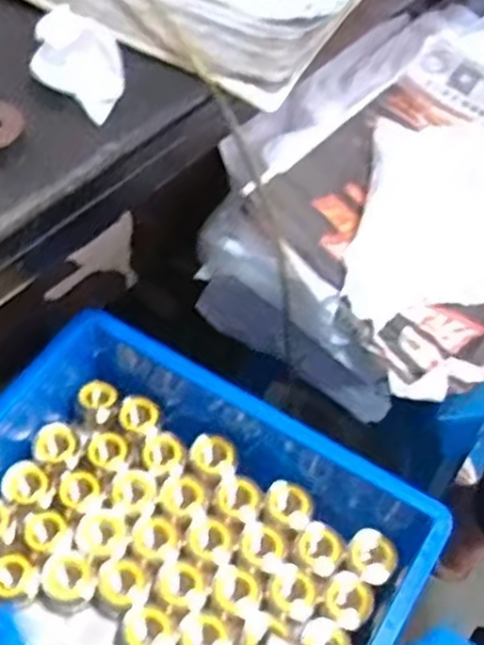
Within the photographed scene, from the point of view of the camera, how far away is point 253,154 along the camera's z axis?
25.57 inches

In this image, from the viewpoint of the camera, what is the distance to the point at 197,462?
607 millimetres

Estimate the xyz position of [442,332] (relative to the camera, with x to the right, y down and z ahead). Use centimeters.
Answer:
(16.9, 1.0, 63.1)

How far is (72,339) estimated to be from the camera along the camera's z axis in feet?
2.13

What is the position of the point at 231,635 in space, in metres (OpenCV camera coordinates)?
(-0.008, 0.234, 0.531)

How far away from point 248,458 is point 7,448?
0.21m

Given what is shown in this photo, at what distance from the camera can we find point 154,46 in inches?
19.96

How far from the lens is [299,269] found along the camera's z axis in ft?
1.93

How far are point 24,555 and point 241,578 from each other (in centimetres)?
17.0

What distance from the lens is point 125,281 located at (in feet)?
2.27

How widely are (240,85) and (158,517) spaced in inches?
12.76

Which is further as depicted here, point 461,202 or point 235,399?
point 461,202

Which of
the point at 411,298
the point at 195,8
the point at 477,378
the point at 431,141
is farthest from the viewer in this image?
the point at 431,141

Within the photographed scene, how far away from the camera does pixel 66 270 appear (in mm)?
620

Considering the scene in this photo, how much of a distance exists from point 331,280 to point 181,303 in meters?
0.24

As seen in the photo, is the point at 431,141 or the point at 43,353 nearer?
the point at 43,353

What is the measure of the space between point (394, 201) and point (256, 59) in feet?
0.77

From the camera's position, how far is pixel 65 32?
1.482ft

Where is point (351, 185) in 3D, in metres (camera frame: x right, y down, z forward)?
(0.097, -0.120, 0.673)

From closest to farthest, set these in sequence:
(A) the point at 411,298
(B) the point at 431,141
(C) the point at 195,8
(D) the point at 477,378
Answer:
1. (C) the point at 195,8
2. (D) the point at 477,378
3. (A) the point at 411,298
4. (B) the point at 431,141

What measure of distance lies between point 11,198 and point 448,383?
35.9 cm

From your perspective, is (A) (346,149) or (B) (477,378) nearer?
(B) (477,378)

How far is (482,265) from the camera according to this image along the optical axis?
68.9 centimetres
